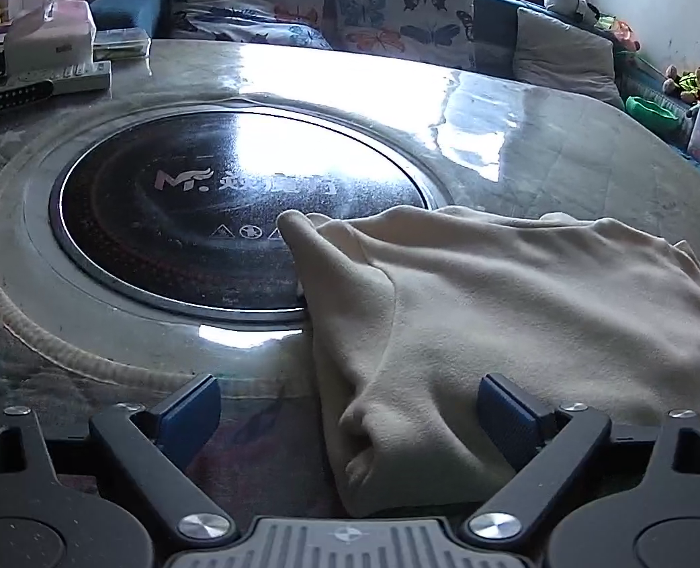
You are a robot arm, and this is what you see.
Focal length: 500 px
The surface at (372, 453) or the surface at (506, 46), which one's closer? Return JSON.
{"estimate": "surface at (372, 453)"}
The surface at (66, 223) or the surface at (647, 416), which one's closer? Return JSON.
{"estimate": "surface at (647, 416)"}
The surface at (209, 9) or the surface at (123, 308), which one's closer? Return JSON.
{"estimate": "surface at (123, 308)"}
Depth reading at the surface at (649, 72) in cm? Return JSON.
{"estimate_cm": 205.3}
